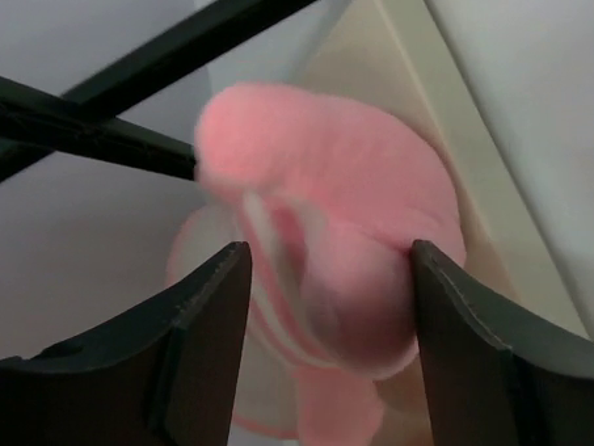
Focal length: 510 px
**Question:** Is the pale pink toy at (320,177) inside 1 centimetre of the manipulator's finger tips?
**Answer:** no

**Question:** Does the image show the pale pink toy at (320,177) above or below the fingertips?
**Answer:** above

